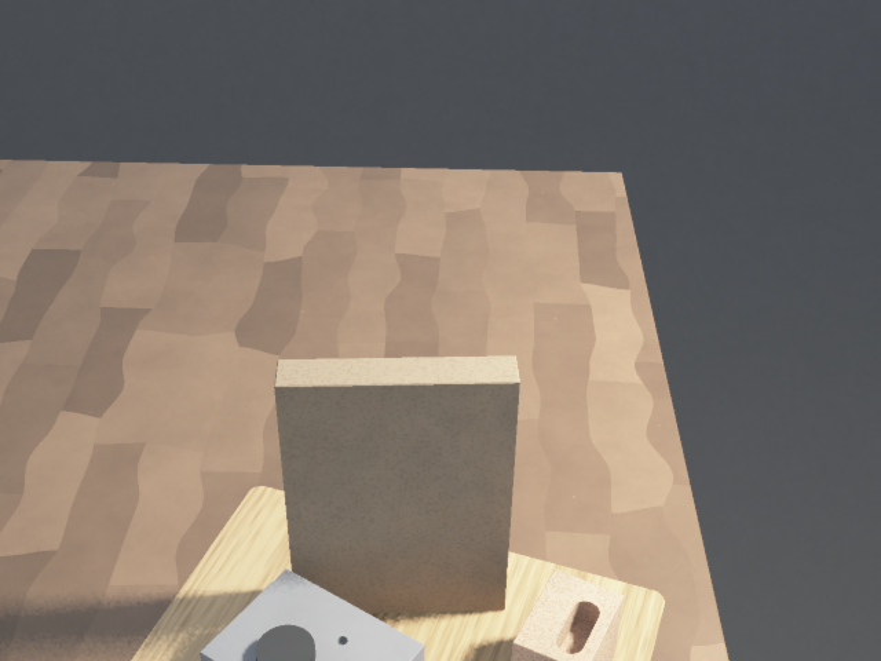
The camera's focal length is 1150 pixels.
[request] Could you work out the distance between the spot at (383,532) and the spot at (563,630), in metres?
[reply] 0.140 m
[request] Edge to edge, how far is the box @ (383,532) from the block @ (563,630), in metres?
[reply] 0.036 m
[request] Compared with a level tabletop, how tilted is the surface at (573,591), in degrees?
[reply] 0 deg
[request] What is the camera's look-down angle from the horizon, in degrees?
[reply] 36 deg
